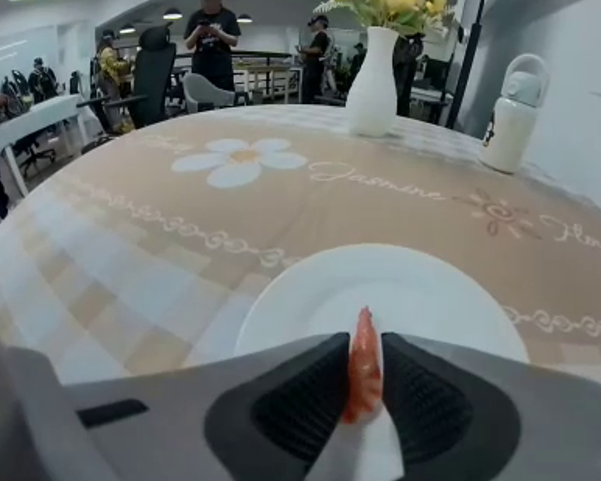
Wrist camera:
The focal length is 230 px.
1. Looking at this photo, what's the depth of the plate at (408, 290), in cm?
13.7
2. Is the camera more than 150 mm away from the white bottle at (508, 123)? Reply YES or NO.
YES
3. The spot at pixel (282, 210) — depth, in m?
0.221
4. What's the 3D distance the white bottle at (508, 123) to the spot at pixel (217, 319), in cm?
48.1
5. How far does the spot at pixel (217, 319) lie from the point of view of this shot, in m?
0.136
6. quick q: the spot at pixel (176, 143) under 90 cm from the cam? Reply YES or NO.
YES
